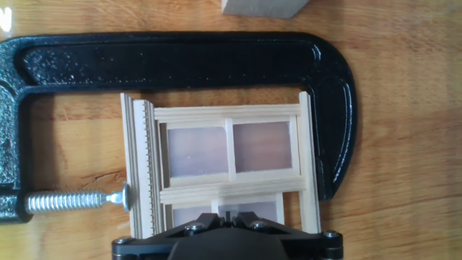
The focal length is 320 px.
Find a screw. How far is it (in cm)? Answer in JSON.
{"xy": [44, 201], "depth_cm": 23.1}
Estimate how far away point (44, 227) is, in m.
0.252
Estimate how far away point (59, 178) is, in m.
0.254
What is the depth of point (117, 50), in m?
0.249
